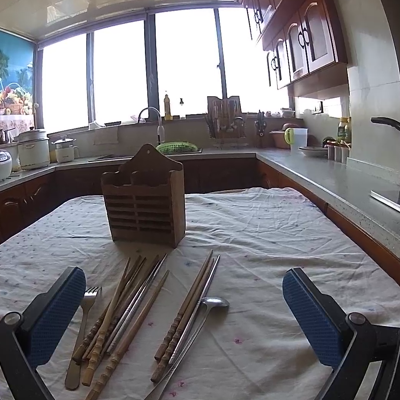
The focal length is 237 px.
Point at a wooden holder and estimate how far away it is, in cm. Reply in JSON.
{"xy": [145, 205], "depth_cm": 42.0}
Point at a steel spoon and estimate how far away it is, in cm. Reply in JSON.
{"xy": [186, 343], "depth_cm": 21.0}
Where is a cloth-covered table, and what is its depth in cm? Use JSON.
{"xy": [274, 244], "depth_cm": 39.9}
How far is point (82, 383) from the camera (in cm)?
15.4
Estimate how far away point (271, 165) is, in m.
1.031
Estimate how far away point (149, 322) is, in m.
0.245
